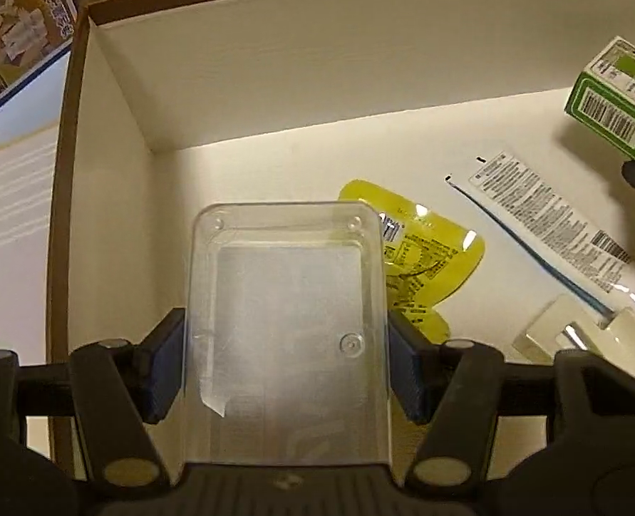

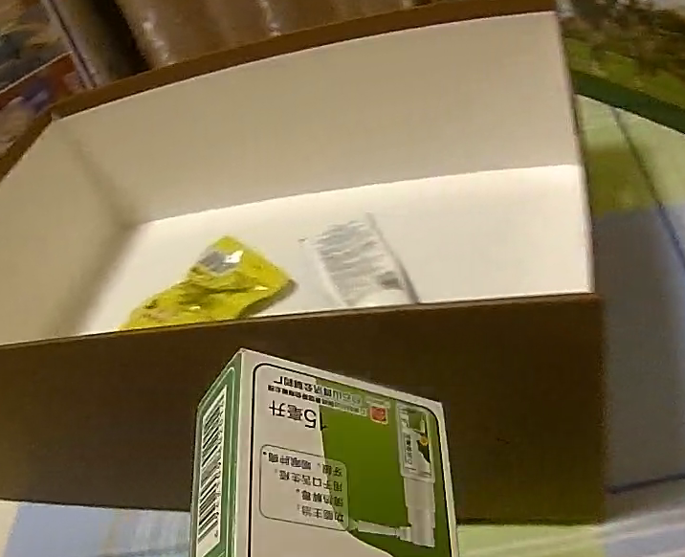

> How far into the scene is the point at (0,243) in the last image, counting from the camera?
It's about 16.1 inches away.
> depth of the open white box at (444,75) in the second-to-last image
I'd say 11.0 inches.
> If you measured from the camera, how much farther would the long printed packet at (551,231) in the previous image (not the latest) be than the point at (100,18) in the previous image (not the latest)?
Estimated 2.4 inches.
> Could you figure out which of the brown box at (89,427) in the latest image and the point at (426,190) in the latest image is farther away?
The point at (426,190) in the latest image is farther.
